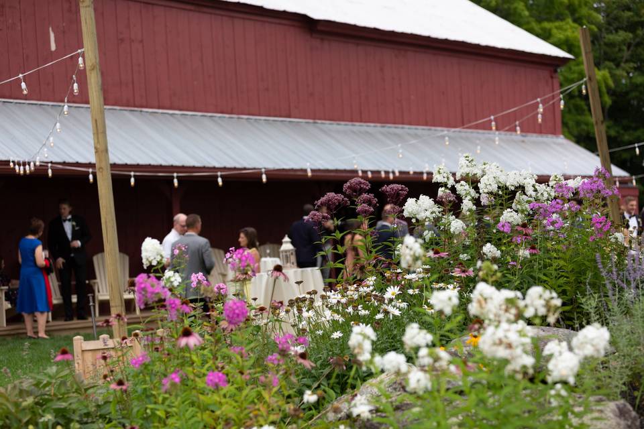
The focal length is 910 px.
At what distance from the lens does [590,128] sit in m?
32.9

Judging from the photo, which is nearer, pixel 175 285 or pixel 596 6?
pixel 175 285

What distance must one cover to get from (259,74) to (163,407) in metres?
15.0

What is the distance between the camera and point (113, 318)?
5.50 meters

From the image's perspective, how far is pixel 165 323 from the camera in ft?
17.9

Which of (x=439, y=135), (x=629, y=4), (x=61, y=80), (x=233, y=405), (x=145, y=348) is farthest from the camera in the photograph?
(x=629, y=4)

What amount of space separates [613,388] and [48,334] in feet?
34.5

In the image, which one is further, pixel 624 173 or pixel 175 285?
pixel 624 173

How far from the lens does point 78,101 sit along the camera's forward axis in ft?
53.8

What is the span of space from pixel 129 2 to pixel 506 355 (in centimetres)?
1507

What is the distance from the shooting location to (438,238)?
7.14m

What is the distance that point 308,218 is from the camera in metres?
6.96

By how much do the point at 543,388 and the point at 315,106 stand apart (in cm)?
1627

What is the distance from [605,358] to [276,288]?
7.04m

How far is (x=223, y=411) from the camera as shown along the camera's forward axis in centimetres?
449

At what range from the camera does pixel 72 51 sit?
1633 cm

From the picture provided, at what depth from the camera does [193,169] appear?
50.4 ft

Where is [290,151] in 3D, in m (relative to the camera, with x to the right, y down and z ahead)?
(-0.60, -1.21, 17.66)

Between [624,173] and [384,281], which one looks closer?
[384,281]

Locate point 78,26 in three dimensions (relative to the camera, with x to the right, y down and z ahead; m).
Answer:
(-4.39, -3.38, 16.44)

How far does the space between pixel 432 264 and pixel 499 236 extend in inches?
27.5

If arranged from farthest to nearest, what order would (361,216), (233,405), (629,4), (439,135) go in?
(629,4) → (439,135) → (361,216) → (233,405)

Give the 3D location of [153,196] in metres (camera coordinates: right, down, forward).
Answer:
(-3.20, -0.34, 17.33)
